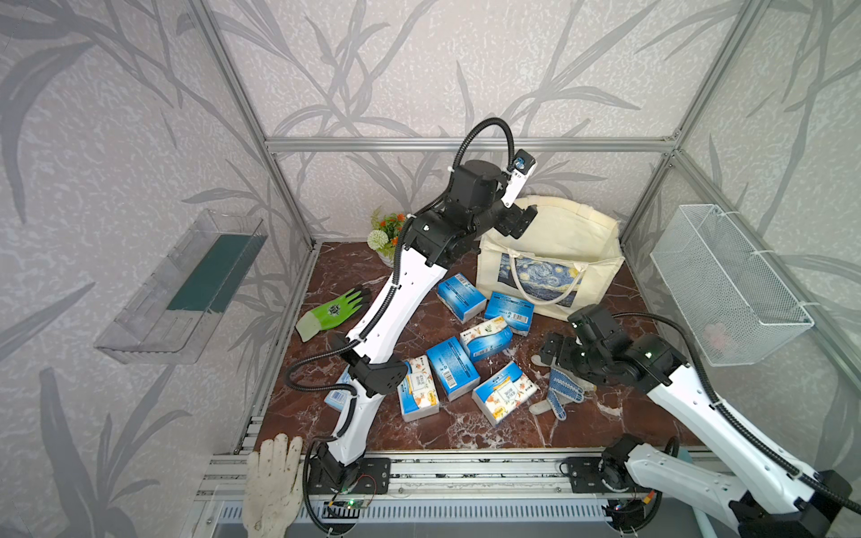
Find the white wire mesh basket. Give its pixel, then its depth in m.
(737, 304), 0.637 m
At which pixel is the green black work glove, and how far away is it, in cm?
(341, 310), 102.2 cm
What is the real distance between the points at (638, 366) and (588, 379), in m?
0.187
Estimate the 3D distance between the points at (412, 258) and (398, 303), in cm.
7.1
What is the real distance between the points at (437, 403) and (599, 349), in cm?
42.3
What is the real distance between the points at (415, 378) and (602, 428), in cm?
48.1
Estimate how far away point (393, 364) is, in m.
0.542
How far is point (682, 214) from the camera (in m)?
0.786
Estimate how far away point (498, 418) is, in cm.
77.2
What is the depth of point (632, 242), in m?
1.234
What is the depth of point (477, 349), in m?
0.863
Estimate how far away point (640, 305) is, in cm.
105.4
